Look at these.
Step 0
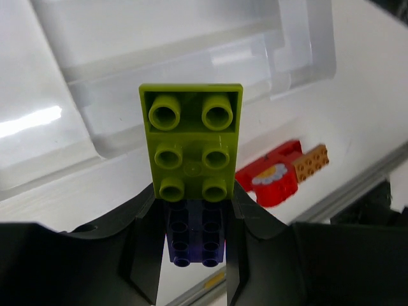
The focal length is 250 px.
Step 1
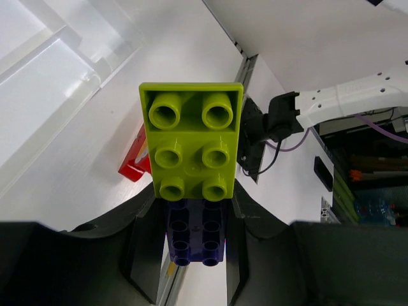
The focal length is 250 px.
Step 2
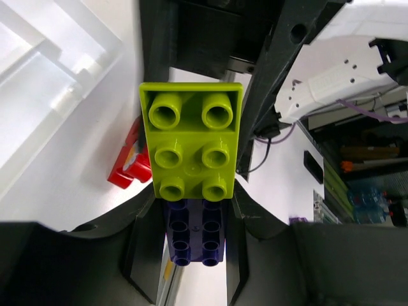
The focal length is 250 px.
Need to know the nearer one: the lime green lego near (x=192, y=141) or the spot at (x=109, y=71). The lime green lego near (x=192, y=141) is the nearer one.
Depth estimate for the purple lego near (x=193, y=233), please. The purple lego near (x=193, y=233) sits about 11.9 centimeters away.
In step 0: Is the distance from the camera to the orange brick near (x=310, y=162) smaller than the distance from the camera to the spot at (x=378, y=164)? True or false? True.
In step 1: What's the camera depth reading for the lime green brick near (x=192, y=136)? Its depth is about 8.3 centimeters.
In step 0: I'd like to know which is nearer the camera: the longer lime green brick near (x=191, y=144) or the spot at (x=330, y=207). Pretty sure it's the longer lime green brick near (x=191, y=144).
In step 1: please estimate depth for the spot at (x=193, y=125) 8.3 centimeters from the camera.
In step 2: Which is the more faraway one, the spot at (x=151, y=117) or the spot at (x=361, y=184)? Probably the spot at (x=361, y=184).
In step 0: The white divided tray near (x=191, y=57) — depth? 30.6 centimeters or so.
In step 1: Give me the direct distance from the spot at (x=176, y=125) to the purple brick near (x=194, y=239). The distance is about 6.9 centimeters.
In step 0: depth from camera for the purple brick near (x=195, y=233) Roughly 12.5 centimeters.
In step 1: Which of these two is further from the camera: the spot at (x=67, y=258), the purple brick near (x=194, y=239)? The purple brick near (x=194, y=239), I'd say.
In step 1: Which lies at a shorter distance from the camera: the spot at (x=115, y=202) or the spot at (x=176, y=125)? The spot at (x=176, y=125) is nearer.
